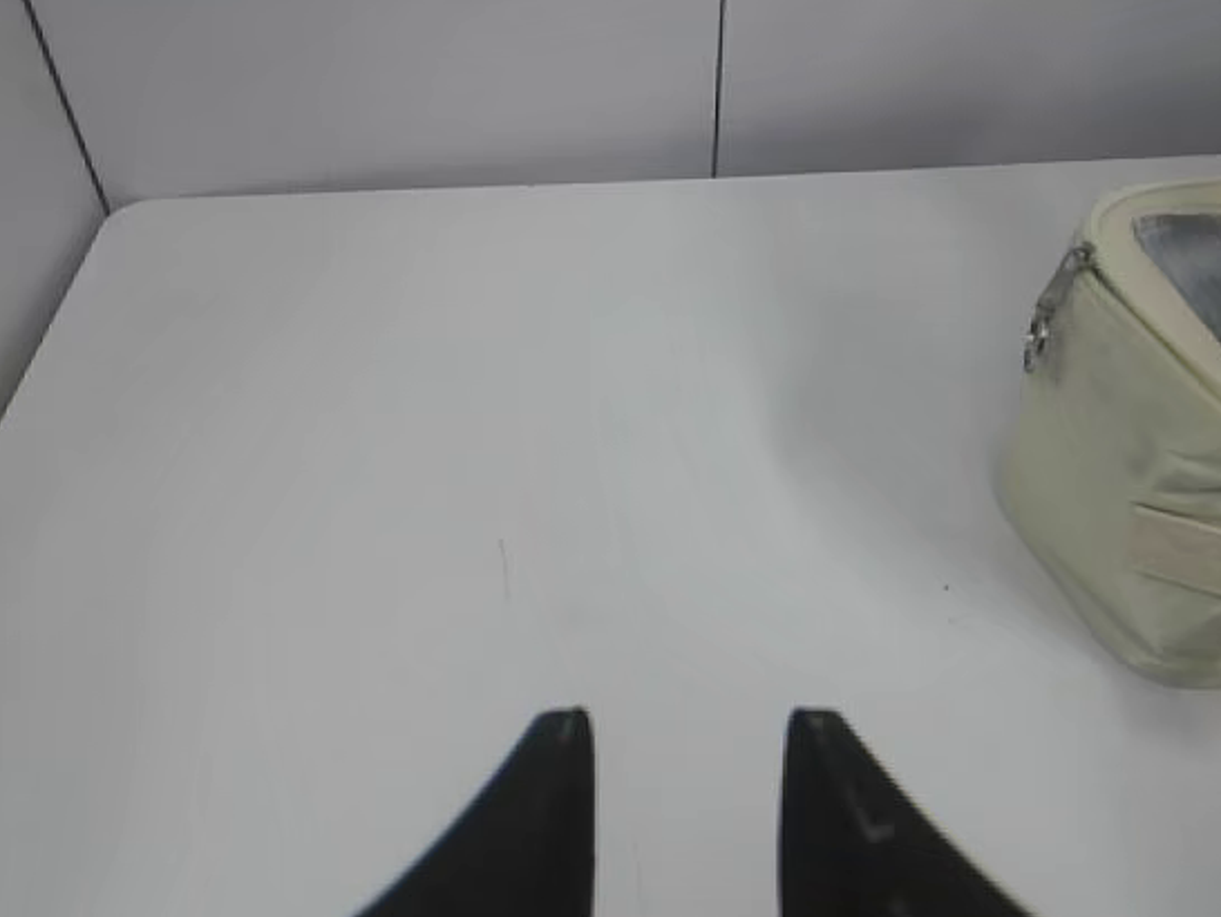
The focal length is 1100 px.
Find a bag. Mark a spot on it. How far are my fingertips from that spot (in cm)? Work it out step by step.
Where the fingertips would meet: at (686, 809), depth ~ 12.0 cm
Bag: at (1186, 475), depth ~ 37.6 cm
Ahead = object depth - fingertip depth = 37.6 - 12.0 = 25.6 cm
Right of the fingertips ~ 17.5 cm
Down from the fingertips ~ -3.9 cm
Distance = sqrt(ahead**2 + right**2 + down**2) = sqrt(25.6**2 + 17.5**2 + (-3.9)**2) = 31.3 cm
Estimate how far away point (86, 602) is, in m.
0.471
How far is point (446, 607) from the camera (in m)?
0.468
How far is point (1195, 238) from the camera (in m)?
0.415
